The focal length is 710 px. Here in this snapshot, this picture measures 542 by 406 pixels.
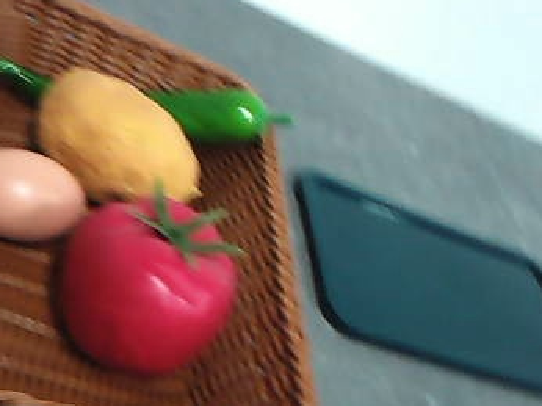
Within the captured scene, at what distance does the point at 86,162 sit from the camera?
1.177 feet

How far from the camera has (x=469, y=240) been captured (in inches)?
24.95

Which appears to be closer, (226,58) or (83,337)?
(83,337)

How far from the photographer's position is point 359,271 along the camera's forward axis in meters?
0.508

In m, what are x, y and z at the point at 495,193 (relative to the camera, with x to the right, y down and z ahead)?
(0.227, -0.008, 0.750)

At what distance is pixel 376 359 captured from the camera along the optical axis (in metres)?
0.454

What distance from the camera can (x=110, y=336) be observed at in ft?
0.938

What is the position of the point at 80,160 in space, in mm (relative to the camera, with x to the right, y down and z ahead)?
(-97, -22, 359)

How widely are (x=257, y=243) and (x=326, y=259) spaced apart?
0.394 ft

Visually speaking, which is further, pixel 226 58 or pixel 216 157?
pixel 226 58

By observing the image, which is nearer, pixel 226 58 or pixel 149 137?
pixel 149 137

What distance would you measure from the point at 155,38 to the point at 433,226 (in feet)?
0.956

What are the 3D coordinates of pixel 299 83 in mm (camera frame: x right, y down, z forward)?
(26, -111, 683)

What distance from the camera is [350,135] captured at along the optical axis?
66.5cm

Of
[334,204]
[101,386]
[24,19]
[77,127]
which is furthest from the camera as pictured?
[334,204]

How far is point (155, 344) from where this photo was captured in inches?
11.17

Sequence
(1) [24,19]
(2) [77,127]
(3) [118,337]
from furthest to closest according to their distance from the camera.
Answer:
1. (1) [24,19]
2. (2) [77,127]
3. (3) [118,337]

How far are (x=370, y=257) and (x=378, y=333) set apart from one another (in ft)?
0.268

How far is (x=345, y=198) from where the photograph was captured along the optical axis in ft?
1.885

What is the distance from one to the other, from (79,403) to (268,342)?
0.299 feet

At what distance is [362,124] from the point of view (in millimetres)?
697

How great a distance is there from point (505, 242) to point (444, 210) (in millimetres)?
71

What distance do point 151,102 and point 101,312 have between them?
0.456 feet
